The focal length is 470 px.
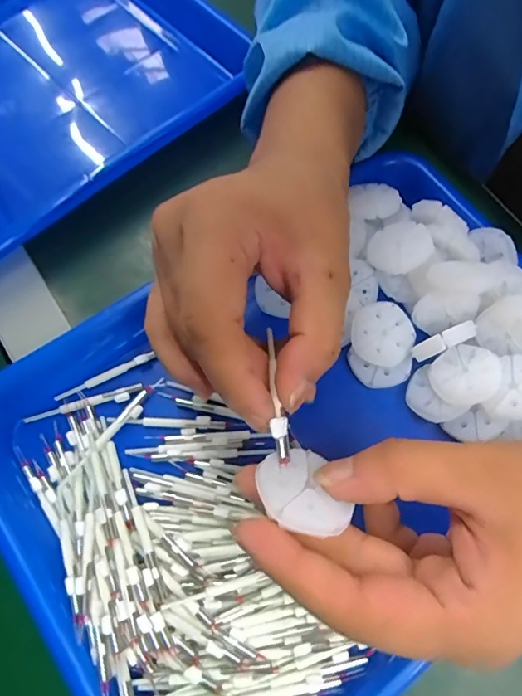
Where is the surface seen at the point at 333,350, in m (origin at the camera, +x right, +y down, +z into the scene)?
(0.030, 0.002, 0.190)

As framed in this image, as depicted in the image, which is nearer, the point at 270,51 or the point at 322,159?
the point at 322,159

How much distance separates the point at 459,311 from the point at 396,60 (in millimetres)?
155

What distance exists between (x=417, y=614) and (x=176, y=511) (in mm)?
148

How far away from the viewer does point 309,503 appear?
16.2 centimetres

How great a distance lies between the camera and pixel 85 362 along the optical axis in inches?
11.27

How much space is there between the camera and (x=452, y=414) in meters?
0.25

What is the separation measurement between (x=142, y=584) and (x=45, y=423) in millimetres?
112

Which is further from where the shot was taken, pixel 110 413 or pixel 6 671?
pixel 6 671

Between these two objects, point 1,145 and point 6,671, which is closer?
point 1,145

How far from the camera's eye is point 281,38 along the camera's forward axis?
10.90 inches

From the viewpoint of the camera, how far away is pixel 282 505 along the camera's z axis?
0.16 m

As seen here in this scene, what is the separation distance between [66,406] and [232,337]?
0.16 m

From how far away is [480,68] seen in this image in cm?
27.7

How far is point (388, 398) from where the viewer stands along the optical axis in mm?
272

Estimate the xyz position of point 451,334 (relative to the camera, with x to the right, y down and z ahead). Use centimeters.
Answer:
(10.7, -0.7, 25.2)

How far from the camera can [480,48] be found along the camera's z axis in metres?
0.27

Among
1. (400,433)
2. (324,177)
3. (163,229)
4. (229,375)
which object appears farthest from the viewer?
(400,433)

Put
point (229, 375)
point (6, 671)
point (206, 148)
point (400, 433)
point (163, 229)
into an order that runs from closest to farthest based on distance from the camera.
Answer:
1. point (229, 375)
2. point (163, 229)
3. point (400, 433)
4. point (206, 148)
5. point (6, 671)

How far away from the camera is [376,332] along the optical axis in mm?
273

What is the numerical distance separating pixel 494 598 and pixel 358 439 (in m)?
0.14

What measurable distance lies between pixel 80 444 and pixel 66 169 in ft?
0.68

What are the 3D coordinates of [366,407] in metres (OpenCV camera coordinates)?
(0.064, 0.037, 0.273)
